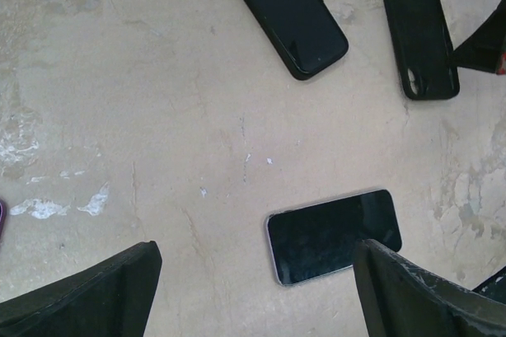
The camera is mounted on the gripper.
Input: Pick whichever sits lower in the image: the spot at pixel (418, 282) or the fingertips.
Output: The spot at pixel (418, 282)
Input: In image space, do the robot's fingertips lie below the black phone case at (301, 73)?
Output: Yes
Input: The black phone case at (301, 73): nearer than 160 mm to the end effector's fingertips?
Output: No
